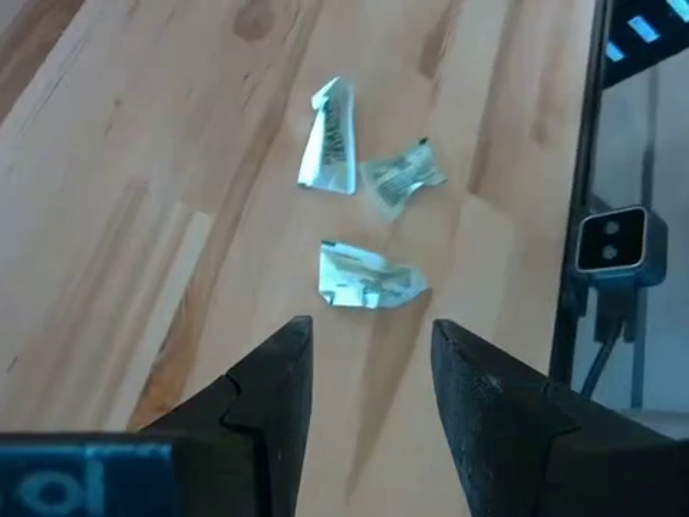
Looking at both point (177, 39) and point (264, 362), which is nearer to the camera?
point (264, 362)

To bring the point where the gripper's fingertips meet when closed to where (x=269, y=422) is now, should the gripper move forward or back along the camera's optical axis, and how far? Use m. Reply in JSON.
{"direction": "back", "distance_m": 0.047}

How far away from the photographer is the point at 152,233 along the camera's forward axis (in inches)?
7.65

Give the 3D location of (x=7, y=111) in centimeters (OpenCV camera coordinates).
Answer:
(-13.0, -5.7, 17.6)

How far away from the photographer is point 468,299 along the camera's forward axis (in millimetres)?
276

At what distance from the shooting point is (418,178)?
26.7 cm

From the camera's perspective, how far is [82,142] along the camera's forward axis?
7.38 inches

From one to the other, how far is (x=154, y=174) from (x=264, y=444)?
0.551 feet

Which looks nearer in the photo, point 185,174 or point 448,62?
point 185,174

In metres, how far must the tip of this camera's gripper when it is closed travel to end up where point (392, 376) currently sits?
0.137

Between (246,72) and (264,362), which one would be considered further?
(246,72)

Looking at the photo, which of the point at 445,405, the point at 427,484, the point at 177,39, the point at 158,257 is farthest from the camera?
the point at 427,484

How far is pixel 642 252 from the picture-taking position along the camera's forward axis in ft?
0.932

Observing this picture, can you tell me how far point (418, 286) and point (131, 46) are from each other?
17.7 centimetres

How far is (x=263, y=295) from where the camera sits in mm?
214

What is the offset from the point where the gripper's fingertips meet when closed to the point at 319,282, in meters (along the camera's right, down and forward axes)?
(-0.020, -0.009, 0.115)

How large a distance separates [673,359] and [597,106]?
1688mm

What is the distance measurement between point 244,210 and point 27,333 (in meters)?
0.099

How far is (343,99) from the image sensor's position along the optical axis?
25.5 cm

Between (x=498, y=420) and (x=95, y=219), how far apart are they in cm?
17.2

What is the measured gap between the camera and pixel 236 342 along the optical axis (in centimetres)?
20.3

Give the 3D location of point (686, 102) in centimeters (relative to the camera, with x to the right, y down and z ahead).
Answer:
(144.3, -65.7, 197.3)

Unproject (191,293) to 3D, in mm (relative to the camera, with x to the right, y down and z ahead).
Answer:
(-66, 15, 198)

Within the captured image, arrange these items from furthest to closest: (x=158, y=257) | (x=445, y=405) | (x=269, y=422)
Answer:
(x=158, y=257) → (x=445, y=405) → (x=269, y=422)

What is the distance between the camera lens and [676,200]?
184.3cm

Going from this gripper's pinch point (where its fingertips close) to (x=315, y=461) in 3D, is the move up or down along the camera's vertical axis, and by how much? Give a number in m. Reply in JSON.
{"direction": "down", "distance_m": 0.073}

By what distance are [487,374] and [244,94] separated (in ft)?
0.640
